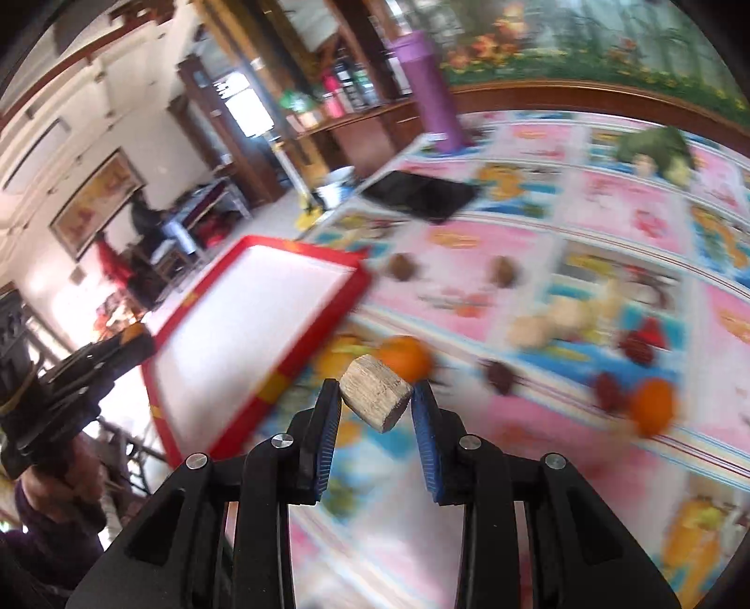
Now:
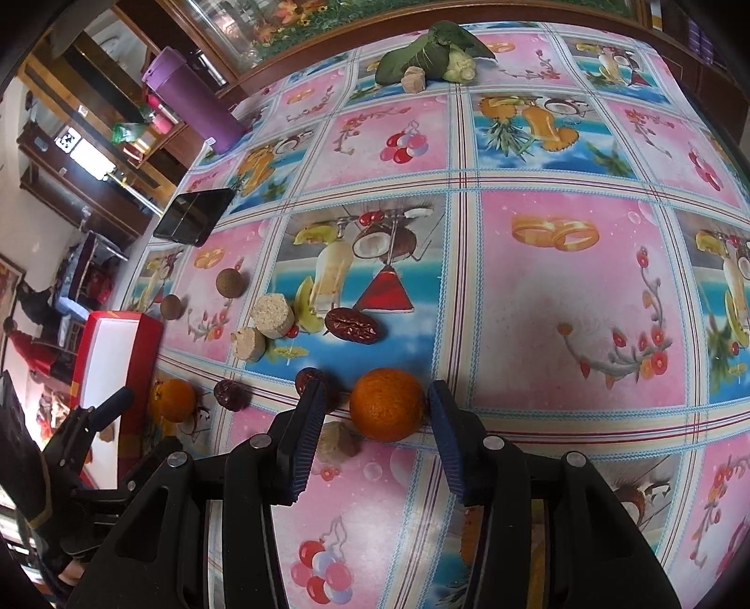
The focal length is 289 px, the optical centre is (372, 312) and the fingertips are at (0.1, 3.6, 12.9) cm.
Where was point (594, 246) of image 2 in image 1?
out of view
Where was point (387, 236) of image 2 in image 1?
[653, 290]
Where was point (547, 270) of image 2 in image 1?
[735, 350]
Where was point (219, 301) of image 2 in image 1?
[473, 283]
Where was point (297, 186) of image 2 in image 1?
[562, 216]
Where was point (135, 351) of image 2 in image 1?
[342, 293]
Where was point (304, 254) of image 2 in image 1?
[579, 276]
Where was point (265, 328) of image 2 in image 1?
[552, 325]
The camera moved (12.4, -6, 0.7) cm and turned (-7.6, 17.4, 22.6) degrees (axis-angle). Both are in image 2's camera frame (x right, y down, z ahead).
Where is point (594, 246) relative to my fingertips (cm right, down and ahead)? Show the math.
Match in image 1: out of view, so can't triangulate
Estimated depth: about 12.2 cm
Right of the camera: about 12.3 cm
Down from the camera: about -3.7 cm
Offset = (right, down, depth) - fingertips = (12.3, -3.7, 12.2) - (0.1, 3.6, 12.9) = (12.2, -7.3, -0.7) cm
Between the fingers? no
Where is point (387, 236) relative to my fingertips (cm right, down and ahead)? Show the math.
Match in image 1: (653, 290)
Lens distortion: too large to triangulate
Estimated depth: about 17.5 cm
Right of the camera: about 0.9 cm
Down from the camera: about -4.8 cm
Offset = (right, down, depth) - fingertips = (0.9, -4.8, 17.5) - (0.1, 3.6, 12.9) = (0.8, -8.4, 4.6) cm
Between the fingers? no
